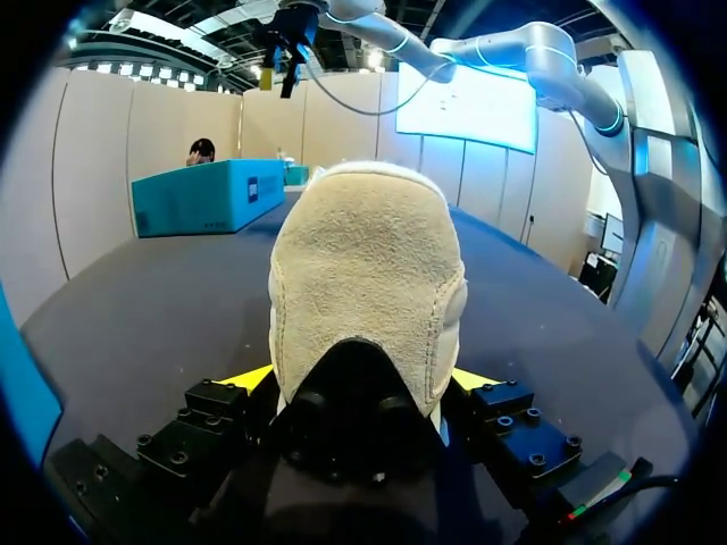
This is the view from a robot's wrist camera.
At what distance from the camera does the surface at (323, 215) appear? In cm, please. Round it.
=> Roughly 7 cm.
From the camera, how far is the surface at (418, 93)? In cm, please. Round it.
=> Roughly 136 cm.
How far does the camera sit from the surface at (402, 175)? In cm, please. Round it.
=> Roughly 7 cm.
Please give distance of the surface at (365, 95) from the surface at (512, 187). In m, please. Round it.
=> Roughly 1.67 m.
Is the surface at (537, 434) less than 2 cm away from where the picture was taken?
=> No.
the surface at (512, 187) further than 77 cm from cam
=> Yes.
